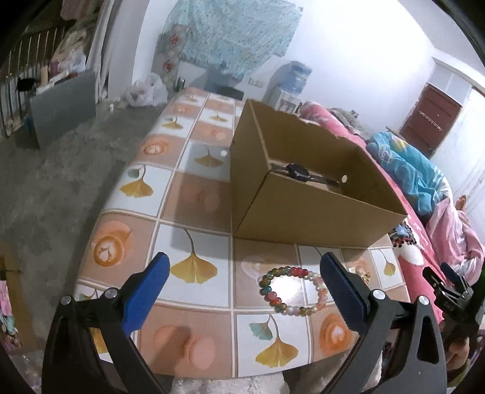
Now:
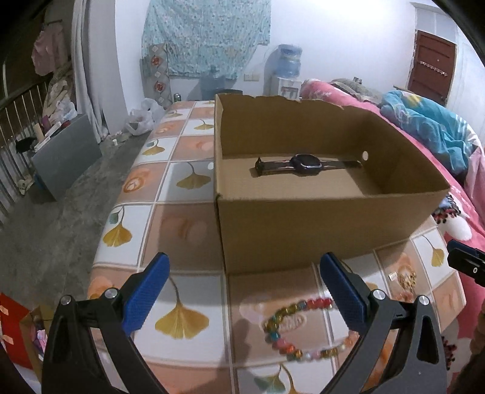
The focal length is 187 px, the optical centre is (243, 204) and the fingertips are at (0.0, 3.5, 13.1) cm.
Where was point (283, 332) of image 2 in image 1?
[273, 287]
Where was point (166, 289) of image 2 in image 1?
[183, 240]
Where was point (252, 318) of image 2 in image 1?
[250, 274]
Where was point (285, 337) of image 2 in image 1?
[274, 291]
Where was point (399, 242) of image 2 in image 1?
[359, 248]
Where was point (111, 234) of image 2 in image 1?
[130, 186]
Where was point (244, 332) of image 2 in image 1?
[244, 283]
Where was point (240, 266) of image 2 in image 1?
[245, 233]
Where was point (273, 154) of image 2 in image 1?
[275, 158]
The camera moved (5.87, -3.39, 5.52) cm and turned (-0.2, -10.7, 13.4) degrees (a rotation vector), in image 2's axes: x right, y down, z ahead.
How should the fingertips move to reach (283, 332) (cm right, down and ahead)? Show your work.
In image 1: (273, 287)
Lens distortion: too large to triangulate
Estimated depth ≈ 14.2 cm
Right of the camera ≈ 3.8 cm
Down from the camera ≈ 11.9 cm
From the fingertips = (right, down, depth) - fingertips = (3.8, 11.9, 14.2) - (0.0, 3.5, 13.1) = (3.8, 8.4, 1.1) cm
Between the fingers? no
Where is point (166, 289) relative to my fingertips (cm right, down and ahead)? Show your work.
In image 1: (183, 240)
Lens distortion: too large to triangulate
Estimated depth ≈ 16.4 cm
Right of the camera ≈ -7.8 cm
Down from the camera ≈ 8.7 cm
From the fingertips = (right, down, depth) - fingertips = (-7.8, 8.7, 16.4) - (0.0, 3.5, 13.1) = (-7.8, 5.2, 3.3) cm
Between the fingers? no
